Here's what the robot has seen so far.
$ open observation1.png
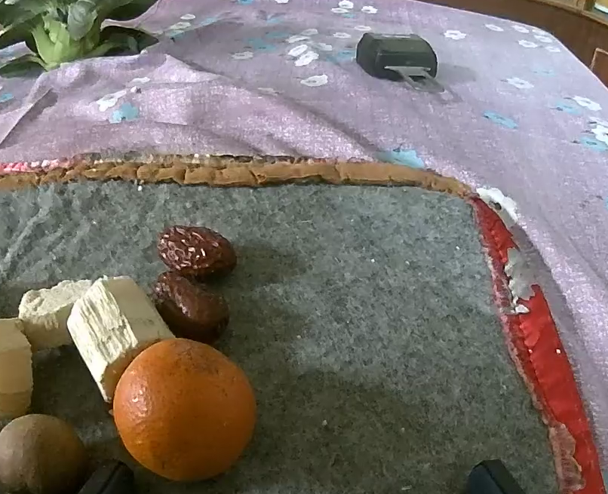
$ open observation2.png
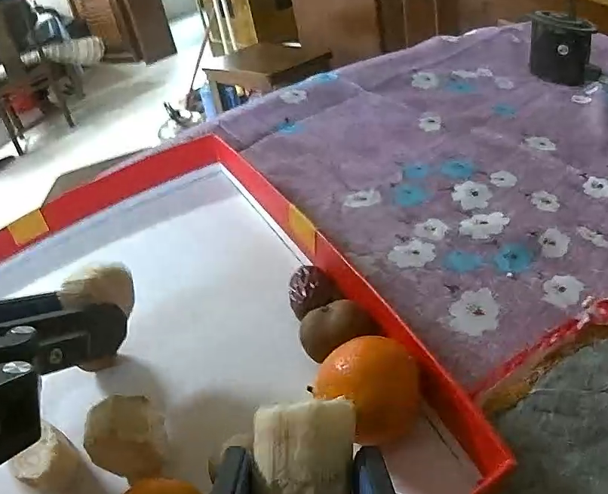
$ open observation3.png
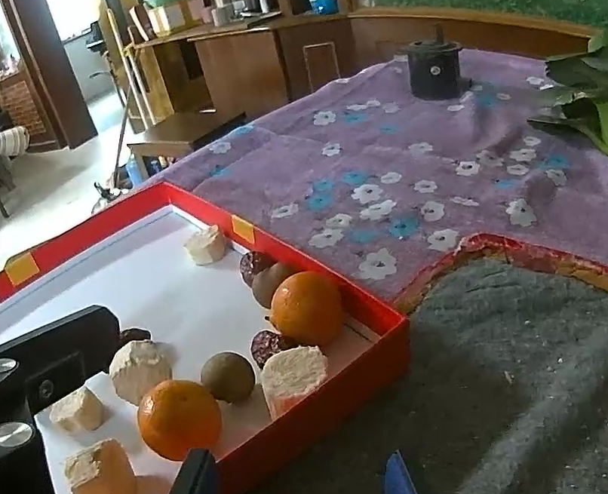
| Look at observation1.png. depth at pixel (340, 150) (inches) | 8.7 |
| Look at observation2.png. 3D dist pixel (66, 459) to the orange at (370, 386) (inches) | 4.3 |
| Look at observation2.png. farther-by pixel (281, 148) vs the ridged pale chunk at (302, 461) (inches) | 8.4 |
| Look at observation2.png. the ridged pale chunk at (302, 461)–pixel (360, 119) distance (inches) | 11.0 |
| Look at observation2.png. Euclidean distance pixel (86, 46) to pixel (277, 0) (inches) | 56.8 |
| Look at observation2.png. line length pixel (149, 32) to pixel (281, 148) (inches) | 142.2 |
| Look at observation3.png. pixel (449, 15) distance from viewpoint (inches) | 46.9 |
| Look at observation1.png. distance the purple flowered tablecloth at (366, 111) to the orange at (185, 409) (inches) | 8.8 |
